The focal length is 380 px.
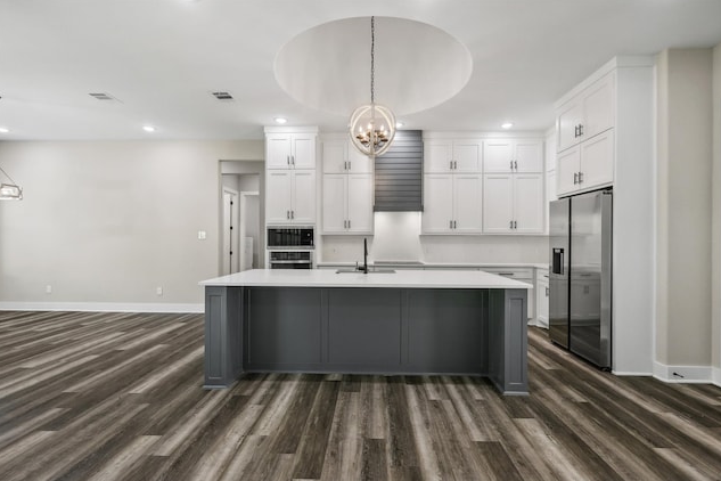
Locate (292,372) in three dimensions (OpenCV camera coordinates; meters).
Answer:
(-0.61, 1.19, 3.44)

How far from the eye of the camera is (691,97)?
10.8 feet

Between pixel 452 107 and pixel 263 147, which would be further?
pixel 263 147

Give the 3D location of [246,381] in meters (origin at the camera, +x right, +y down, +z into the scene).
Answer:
(-0.97, 1.20, 3.27)

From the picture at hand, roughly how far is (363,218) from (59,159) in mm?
5227

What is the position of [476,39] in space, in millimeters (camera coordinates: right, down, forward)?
(939, -1624, 3087)

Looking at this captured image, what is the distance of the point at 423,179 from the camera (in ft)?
18.6

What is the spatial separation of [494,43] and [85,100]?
4.61m

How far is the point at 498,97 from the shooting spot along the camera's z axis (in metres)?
4.35

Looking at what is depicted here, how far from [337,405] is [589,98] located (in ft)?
12.4

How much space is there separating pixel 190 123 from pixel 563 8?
4.74 meters

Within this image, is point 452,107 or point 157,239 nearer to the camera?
point 452,107

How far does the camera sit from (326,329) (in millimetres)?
3417

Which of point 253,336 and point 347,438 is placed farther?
point 253,336

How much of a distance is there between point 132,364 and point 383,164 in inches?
155

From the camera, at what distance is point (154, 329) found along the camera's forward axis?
5.08 meters

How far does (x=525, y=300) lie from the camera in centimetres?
297

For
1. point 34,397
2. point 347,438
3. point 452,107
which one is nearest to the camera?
point 347,438

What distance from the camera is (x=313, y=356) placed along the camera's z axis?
3.42m

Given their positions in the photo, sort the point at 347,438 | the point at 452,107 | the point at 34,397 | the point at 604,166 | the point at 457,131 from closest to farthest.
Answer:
the point at 347,438, the point at 34,397, the point at 604,166, the point at 452,107, the point at 457,131

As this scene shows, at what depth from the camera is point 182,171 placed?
635 cm

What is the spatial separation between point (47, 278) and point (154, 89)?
4.34 m

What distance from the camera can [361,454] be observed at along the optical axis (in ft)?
6.97
